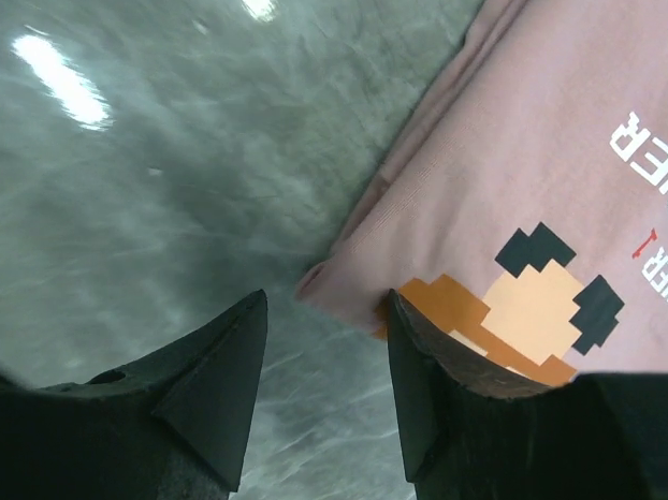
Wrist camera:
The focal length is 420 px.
(1) Could you tell me how far apart pixel (x=650, y=289) and pixel (x=470, y=375) really are?
Solution: 147 mm.
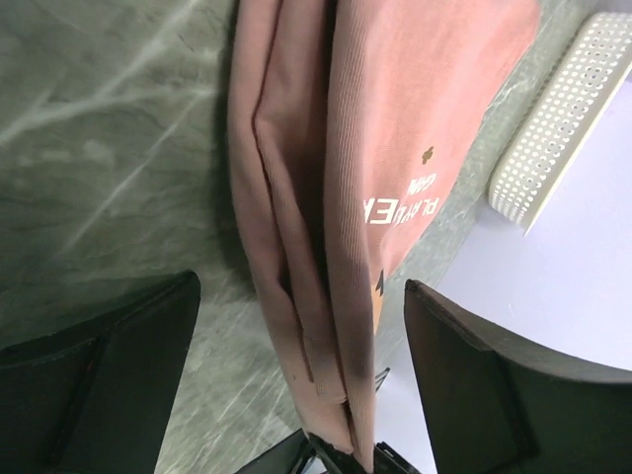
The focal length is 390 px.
(2) Could you tell me how far apart pixel (x=196, y=457) and pixel (x=130, y=369) really are?
Solution: 184 mm.
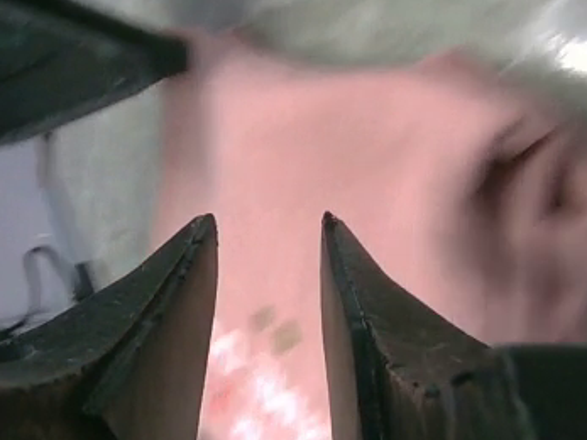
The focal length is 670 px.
(3) Could you tell me how far apart pixel (x=21, y=12) and pixel (x=513, y=16) really are?
Solution: 172 mm.
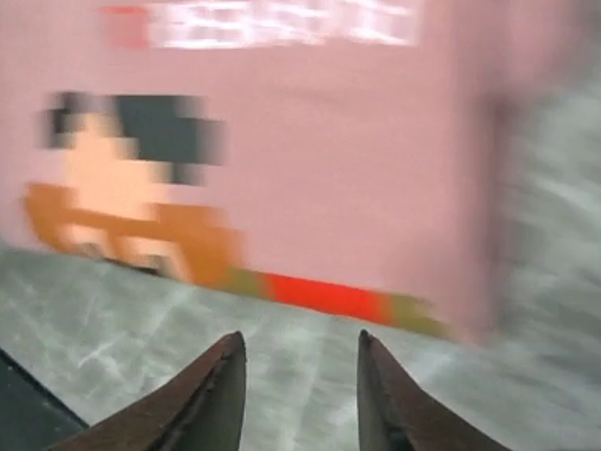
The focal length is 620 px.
(4) Could you tell me how far apart pixel (x=539, y=102) and pixel (x=412, y=119) really are?
Solution: 36 mm.
